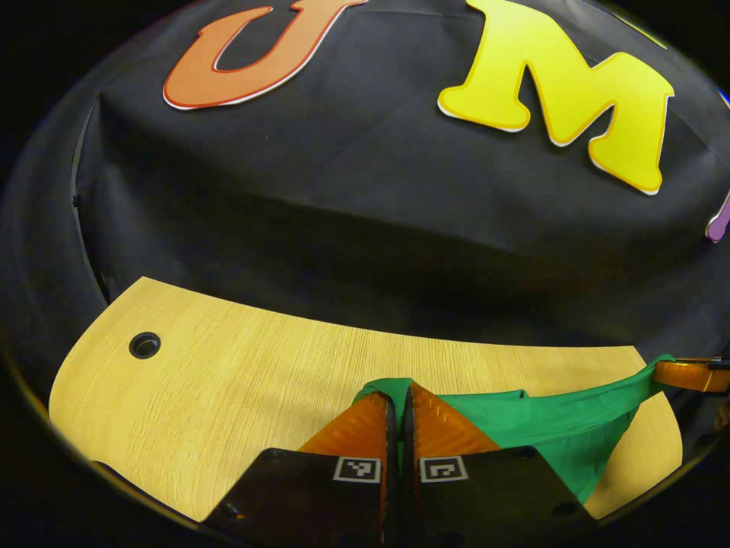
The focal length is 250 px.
Operator: Depth order question: does the spot at (266, 364) come after the spot at (462, 126) going away from the camera? Yes or no?
Robot: yes
Operator: Checking: how far is the spot at (327, 394) from my camera right now? (in inches) Just the number.
Robot: 10.0
Operator: Give me the range from the camera to the spot at (369, 180). (in inches) Just the number.
Robot: 10.2
Operator: Does the spot at (287, 249) lie farther from the camera than the spot at (350, 168)? Yes or no?
Robot: yes
Operator: I'd like the distance from the camera to the spot at (455, 343). (in inches) Just the number.
Robot: 13.6
